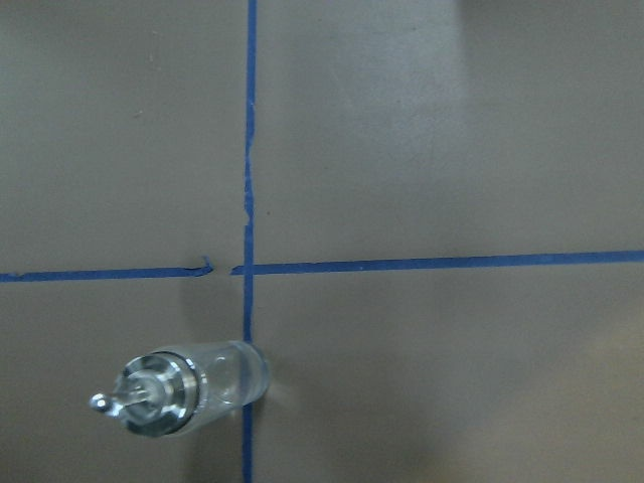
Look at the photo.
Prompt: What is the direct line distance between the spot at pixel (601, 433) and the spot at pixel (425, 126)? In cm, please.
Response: About 31.6cm

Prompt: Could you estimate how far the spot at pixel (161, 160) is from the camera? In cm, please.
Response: About 50.4cm

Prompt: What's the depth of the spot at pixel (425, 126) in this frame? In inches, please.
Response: About 18.2in

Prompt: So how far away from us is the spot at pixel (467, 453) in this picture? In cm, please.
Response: About 40.9cm

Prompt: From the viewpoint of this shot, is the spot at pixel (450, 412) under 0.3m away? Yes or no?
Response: No

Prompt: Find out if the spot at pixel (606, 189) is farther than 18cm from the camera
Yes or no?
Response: Yes

